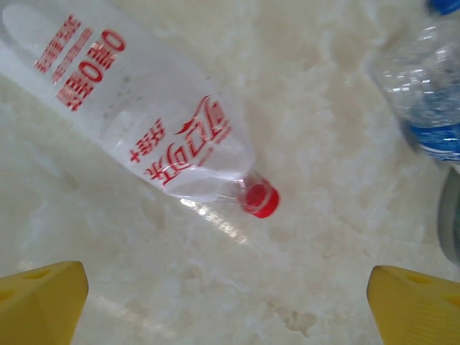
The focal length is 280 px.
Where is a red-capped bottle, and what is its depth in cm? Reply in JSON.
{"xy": [165, 136], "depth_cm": 16.6}
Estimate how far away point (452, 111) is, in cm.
24.8
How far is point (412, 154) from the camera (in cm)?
31.0
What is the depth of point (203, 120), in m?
0.17
